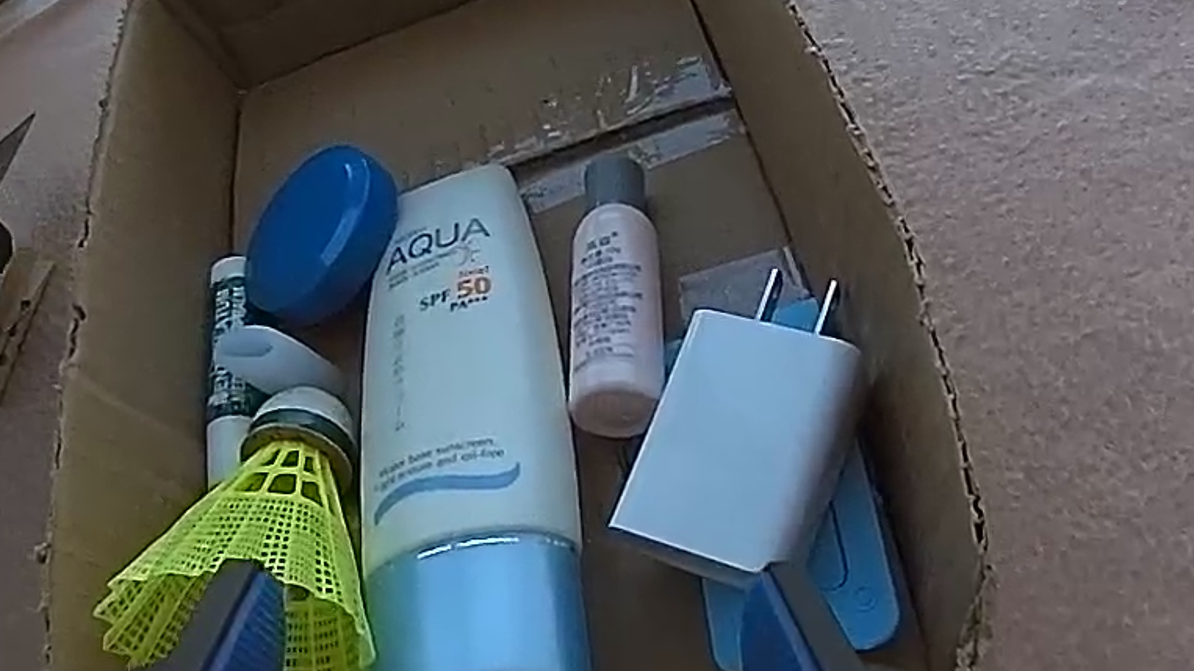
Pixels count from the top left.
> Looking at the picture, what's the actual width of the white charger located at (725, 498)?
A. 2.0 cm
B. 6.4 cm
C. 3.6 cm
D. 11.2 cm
C
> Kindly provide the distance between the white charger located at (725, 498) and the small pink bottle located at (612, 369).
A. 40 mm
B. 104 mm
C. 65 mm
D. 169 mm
A
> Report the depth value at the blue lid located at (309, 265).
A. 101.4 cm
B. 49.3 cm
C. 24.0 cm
C
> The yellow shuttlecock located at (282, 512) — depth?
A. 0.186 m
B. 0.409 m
A
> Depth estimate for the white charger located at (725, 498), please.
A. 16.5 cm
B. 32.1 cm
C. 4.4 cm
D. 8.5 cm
A
